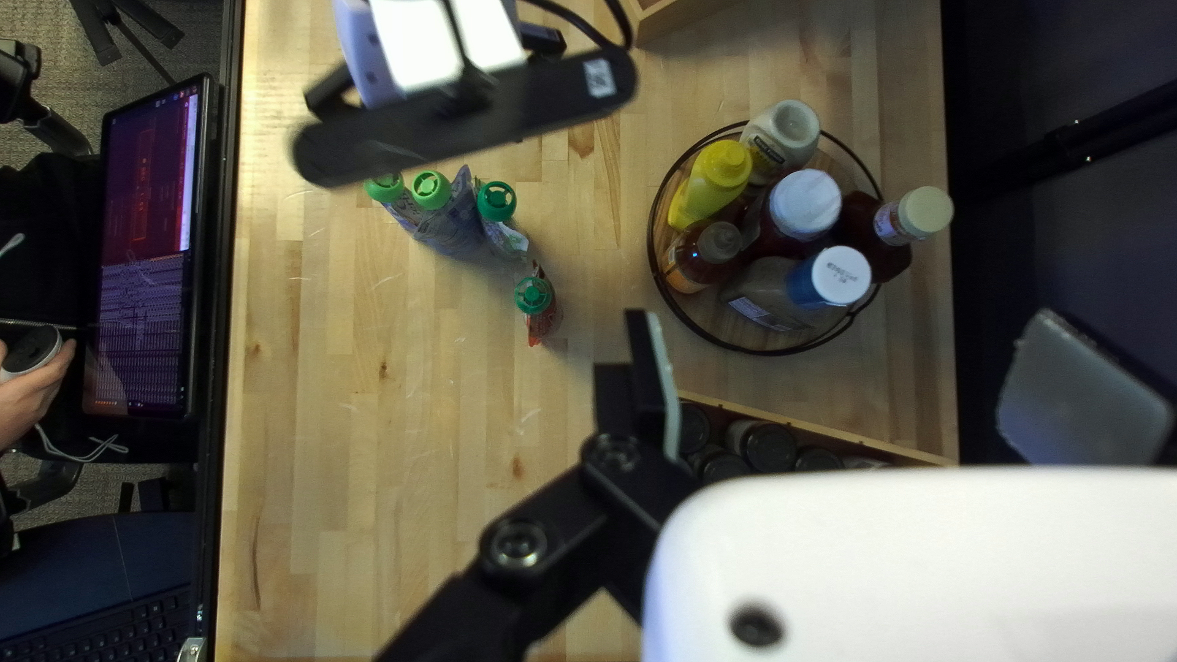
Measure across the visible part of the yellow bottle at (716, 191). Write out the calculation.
Actual span ≈ 4.1 cm
Endpoints: (690, 175), (731, 200)
Apparent span = √((731 - 690)² + (200 - 175)²) = 48 px
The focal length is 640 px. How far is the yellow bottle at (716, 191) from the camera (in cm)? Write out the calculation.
Distance = focal length · actual span / apparent span = 640 · 4.1 / 48 = 54.7 cm
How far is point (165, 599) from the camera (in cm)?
83.2
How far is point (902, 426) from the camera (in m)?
0.68
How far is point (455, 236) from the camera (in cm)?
62.8
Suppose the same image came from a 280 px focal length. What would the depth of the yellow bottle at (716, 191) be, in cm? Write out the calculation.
Distance = focal length · actual span / apparent span = 280 · 4.1 / 48 = 23.9 cm
